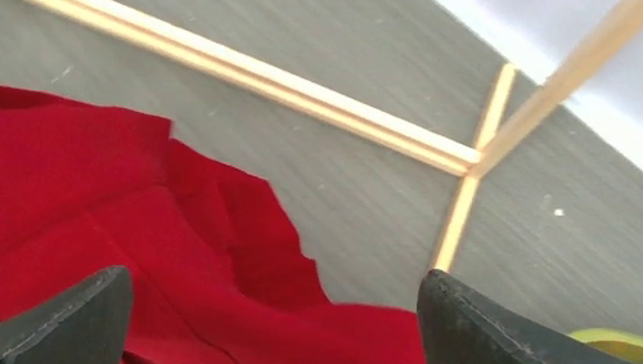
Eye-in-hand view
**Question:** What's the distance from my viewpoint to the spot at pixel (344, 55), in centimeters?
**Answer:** 62.4

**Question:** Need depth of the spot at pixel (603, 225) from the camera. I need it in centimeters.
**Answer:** 58.4

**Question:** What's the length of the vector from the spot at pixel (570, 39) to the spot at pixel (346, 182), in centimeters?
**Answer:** 28.0

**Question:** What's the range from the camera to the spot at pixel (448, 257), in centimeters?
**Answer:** 53.2

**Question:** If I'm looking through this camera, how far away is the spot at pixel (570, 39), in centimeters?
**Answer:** 60.6

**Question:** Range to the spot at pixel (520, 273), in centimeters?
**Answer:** 55.2

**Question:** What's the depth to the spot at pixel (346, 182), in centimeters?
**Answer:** 56.5

